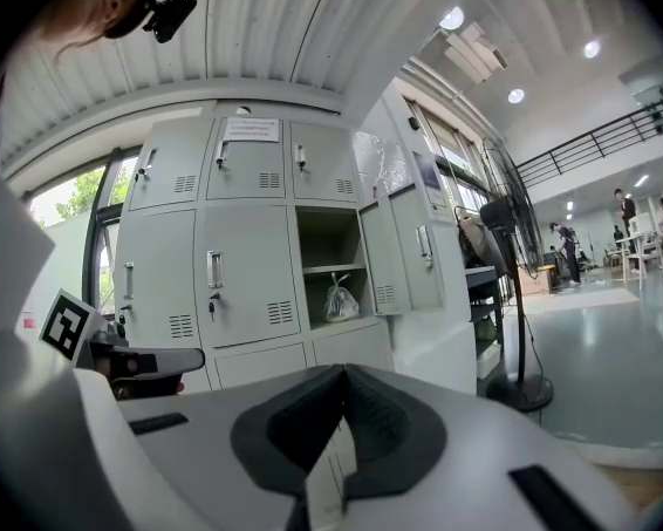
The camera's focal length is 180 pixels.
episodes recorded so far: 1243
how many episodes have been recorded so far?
1243 episodes have been recorded so far.

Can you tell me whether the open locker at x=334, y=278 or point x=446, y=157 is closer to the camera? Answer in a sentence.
It's the open locker at x=334, y=278.

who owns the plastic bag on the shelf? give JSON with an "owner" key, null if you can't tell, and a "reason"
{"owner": null, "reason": "can't tell who owns the bag from a photo"}

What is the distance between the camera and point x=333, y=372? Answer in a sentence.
That's 0.094 m.

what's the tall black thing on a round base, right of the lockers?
a standing fan

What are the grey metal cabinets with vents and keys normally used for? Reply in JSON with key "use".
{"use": "storing personal belongings securely"}

